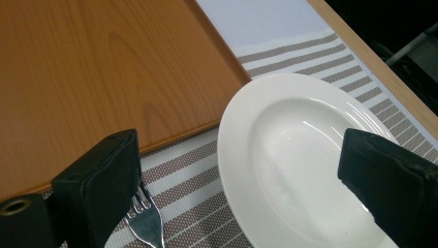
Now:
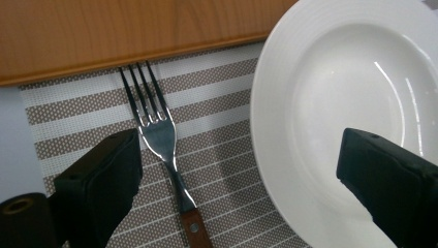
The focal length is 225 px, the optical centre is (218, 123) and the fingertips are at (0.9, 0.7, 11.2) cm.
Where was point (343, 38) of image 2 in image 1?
[277, 112]
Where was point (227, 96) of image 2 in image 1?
[201, 175]
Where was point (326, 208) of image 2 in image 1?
out of view
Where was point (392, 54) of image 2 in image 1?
[314, 114]
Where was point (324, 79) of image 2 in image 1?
[274, 143]
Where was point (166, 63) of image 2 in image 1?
[144, 158]
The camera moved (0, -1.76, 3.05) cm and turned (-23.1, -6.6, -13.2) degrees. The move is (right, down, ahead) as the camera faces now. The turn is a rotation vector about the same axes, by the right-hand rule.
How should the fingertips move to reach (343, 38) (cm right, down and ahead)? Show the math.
In image 1: (277, 112)
Lens distortion: small, but the point shifts too little to triangulate reliably
Depth by eye ≈ 17.6 cm
Right of the camera = (x - centre x) * depth / focal length = (343 - 218) * 17.6 / 225 = 9.8 cm
Down from the camera = (y - centre y) * depth / focal length = (38 - 123) * 17.6 / 225 = -6.6 cm
From the fingertips = (right, down, depth) - fingertips = (9.8, -6.6, 17.6) - (0.9, 0.7, 11.2) = (8.9, -7.3, 6.4) cm
If I closed now, would that point be between the fingertips? no
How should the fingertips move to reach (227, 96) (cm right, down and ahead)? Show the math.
In image 1: (201, 175)
Lens distortion: small
Without the rotation = (201, 175) rotated by (23.1, 6.6, 13.2) degrees = (226, 81)
Shift in y = 81 - 96 = -15 px
Pixels from centre = 81 - 123 = -42 px
Depth = (focal length * move down - pixels from centre * move ahead) / shift = (225 * (-1.76) - (-42) * 3.05) / (-15) = (-396 - (-128.1)) / (-15) = -267.9 / (-15) = 17.9 cm
Right of the camera = (x - centre x) * depth / focal length = (227 - 218) * 17.9 / 225 = 0.7 cm
Down from the camera = (y - centre y) * depth / focal length = (96 - 123) * 17.9 / 225 = -2.1 cm
From the fingertips = (right, down, depth) - fingertips = (0.7, -2.1, 17.9) - (0.9, 0.7, 11.2) = (-0.2, -2.8, 6.7) cm
If I closed now, would that point be between the fingertips? no
